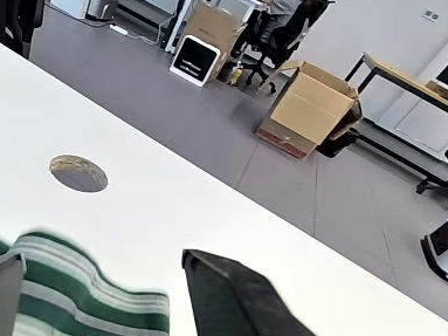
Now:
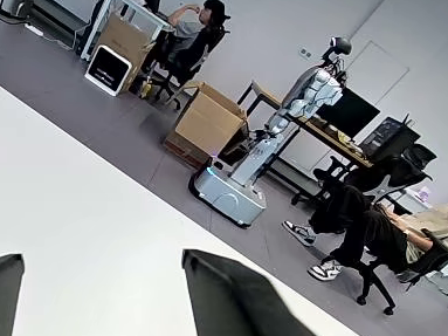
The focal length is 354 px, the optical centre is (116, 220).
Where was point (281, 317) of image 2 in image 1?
on the gripper
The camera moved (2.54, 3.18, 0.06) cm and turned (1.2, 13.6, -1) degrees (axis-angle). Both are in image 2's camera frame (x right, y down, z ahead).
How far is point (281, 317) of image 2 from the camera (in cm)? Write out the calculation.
In image 1: it moves with the camera, so can't triangulate
Depth by eye: about 6.4 cm
